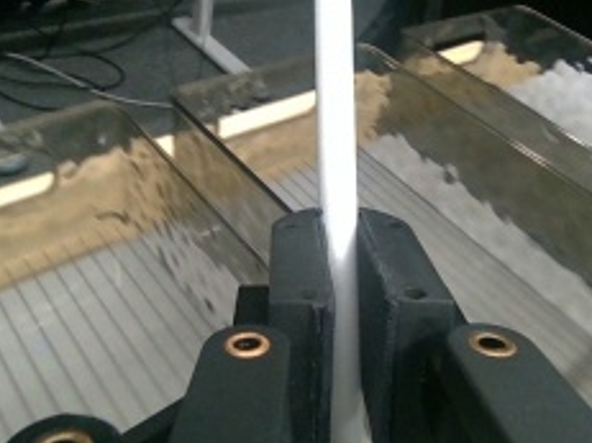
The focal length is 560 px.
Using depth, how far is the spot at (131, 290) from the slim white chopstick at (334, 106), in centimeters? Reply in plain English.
The segment joining the spot at (131, 290) and the slim white chopstick at (334, 106) has a length of 21.1 cm.

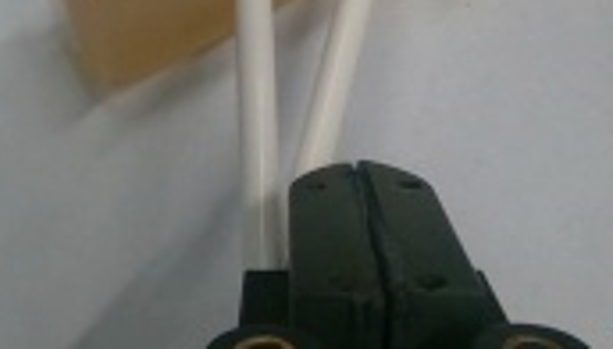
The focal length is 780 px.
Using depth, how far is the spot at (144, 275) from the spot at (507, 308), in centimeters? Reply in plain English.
The segment joining the spot at (144, 275) and the spot at (507, 308) has a length of 6.4 cm.

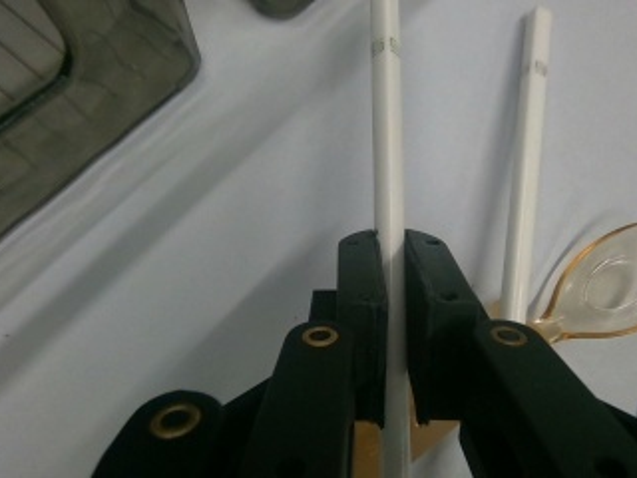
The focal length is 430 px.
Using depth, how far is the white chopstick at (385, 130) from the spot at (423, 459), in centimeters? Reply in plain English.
The segment joining the white chopstick at (385, 130) and the spot at (423, 459) has a length of 8.0 cm.

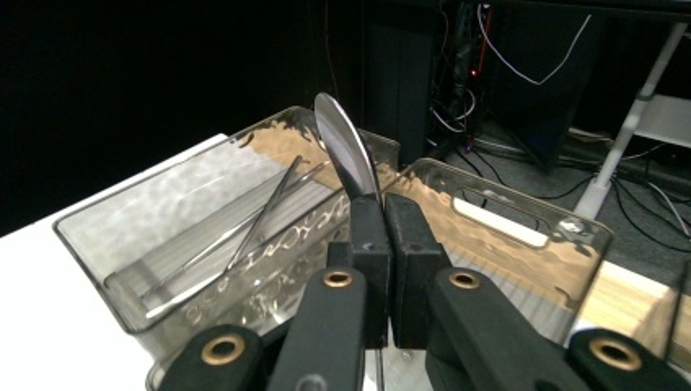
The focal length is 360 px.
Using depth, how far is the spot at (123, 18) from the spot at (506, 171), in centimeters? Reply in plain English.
The segment joining the spot at (123, 18) and the spot at (506, 171) has a length of 145.3 cm.

